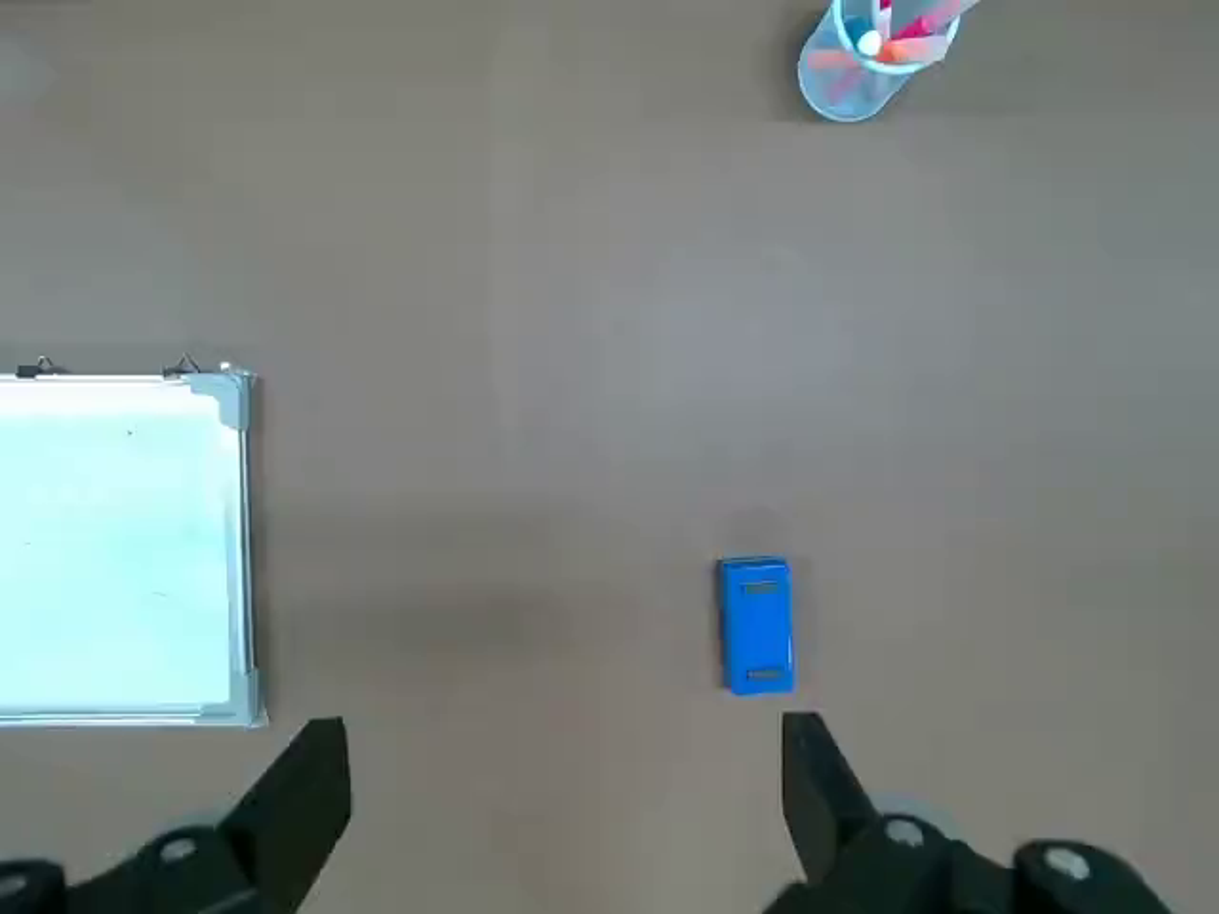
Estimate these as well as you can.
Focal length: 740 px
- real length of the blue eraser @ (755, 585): 4 inches
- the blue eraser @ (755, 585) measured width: 2 inches
